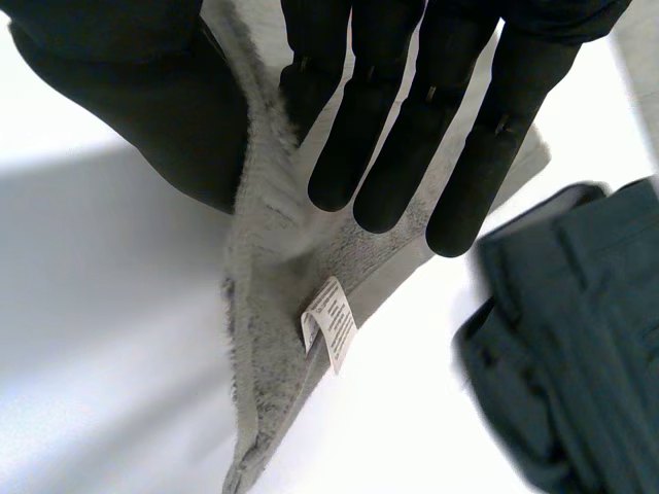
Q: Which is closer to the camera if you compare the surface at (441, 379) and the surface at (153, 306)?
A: The surface at (153, 306).
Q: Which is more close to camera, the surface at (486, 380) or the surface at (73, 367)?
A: The surface at (73, 367).
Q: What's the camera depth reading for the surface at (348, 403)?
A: 8.7 inches.
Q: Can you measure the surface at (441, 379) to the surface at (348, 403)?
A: 3.0 inches.
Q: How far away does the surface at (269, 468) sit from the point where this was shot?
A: 7.6 inches.
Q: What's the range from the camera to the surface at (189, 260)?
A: 7.4 inches.
